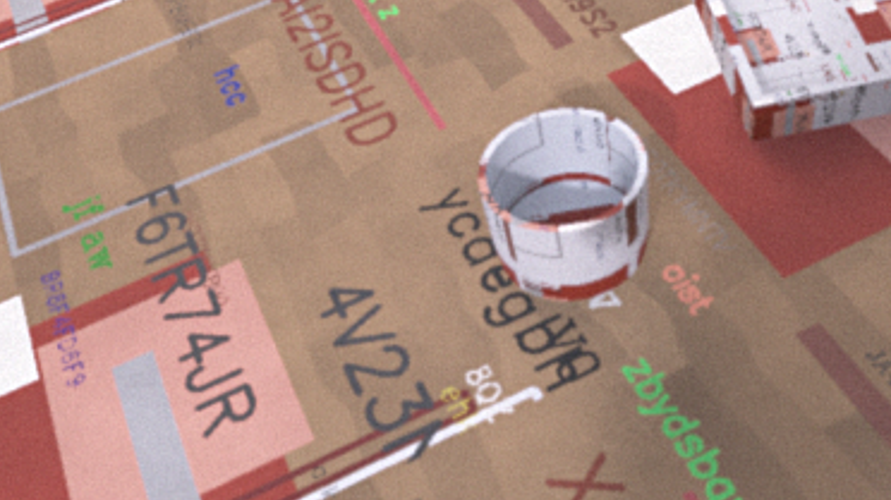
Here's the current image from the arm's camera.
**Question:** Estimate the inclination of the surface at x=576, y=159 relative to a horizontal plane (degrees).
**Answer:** 88°

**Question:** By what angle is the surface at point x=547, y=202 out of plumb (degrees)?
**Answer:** 89°

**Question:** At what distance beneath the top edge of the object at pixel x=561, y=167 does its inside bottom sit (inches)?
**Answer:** 1.3 inches

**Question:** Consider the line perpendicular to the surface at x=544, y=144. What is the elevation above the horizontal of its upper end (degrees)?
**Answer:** 1°

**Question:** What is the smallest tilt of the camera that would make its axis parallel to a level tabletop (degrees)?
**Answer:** 48°

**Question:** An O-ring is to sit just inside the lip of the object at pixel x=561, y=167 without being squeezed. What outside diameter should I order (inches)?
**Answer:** 2.1 inches

